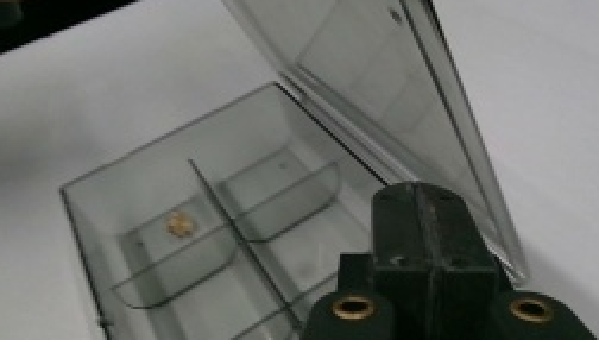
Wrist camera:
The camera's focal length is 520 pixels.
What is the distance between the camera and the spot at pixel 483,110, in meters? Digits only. 0.302
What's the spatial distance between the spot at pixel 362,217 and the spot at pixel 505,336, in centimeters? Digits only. 20.1
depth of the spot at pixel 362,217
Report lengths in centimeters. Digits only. 26.1
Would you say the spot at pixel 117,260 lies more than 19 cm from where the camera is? yes
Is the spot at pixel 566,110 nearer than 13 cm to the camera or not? no
